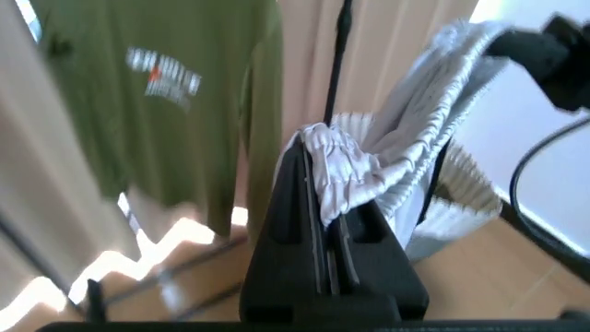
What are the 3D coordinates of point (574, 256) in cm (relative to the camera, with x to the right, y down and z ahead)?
(114.0, 37.0, 119.4)

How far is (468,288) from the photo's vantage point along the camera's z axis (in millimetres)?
1115

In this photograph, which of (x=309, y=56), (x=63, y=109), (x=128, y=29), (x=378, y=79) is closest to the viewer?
(x=128, y=29)

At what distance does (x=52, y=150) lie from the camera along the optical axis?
65.3cm

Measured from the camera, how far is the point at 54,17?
415mm

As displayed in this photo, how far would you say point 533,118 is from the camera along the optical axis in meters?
1.175

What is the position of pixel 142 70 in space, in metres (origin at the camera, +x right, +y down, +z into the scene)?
(-0.223, -0.142, 0.446)

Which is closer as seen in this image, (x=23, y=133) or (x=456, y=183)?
(x=23, y=133)

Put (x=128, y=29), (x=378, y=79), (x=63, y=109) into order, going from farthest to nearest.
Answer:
1. (x=378, y=79)
2. (x=63, y=109)
3. (x=128, y=29)

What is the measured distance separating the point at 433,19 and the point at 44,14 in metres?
1.104

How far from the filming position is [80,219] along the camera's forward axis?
80.9cm

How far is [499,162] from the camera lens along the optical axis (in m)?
1.345

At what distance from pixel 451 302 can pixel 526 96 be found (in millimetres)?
853

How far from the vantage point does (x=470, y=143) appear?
1.431m

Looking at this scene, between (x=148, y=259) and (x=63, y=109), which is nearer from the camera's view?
(x=63, y=109)

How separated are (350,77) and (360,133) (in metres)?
0.189

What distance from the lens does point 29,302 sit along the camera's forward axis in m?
0.891

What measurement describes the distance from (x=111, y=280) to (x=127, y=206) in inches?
12.31

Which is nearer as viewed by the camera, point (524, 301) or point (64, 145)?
point (64, 145)

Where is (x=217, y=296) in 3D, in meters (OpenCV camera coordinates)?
(-0.246, 0.431, 0.980)

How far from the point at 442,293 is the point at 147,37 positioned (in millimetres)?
1205

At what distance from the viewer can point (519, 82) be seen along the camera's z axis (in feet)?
3.846

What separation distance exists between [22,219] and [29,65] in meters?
0.413
